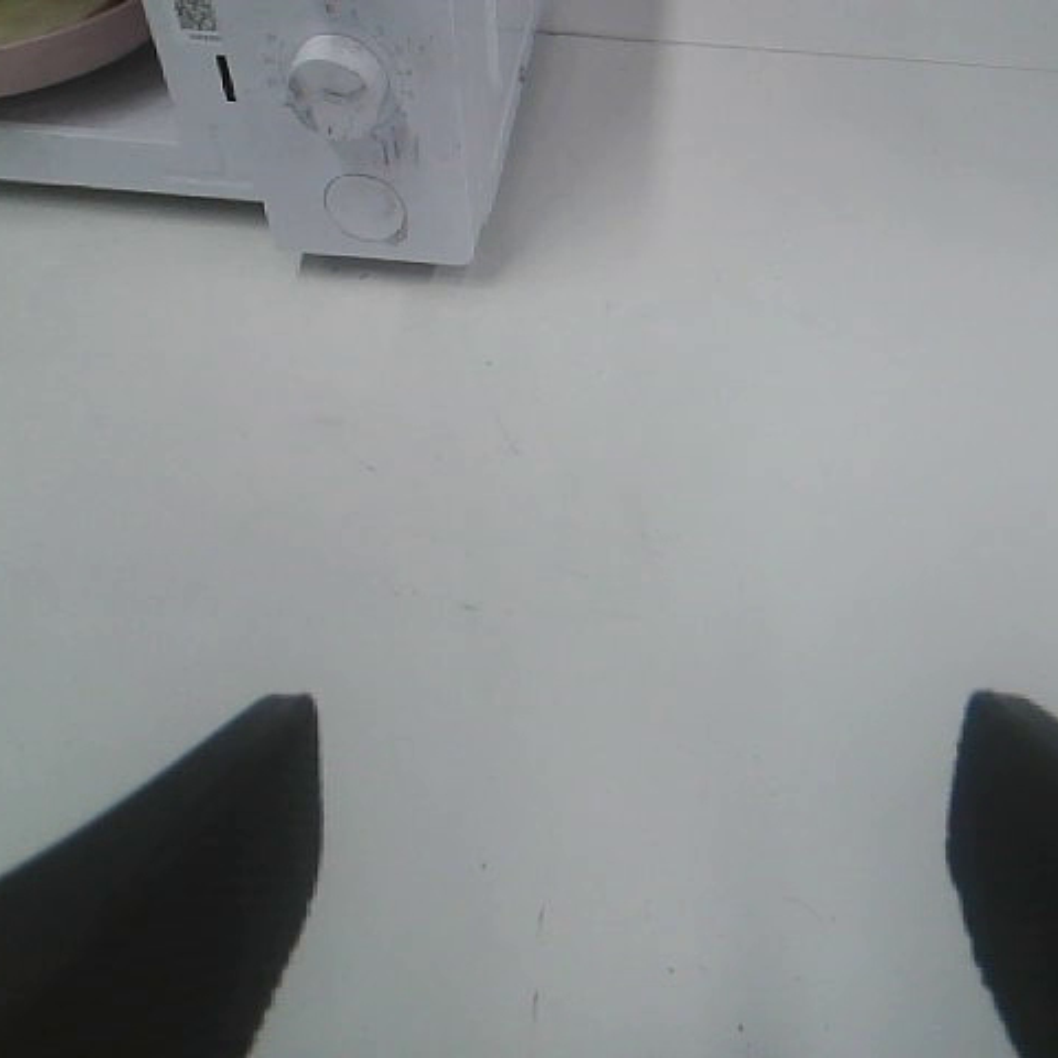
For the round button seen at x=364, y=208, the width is 3.5 cm.
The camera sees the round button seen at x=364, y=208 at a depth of 49.4 cm.
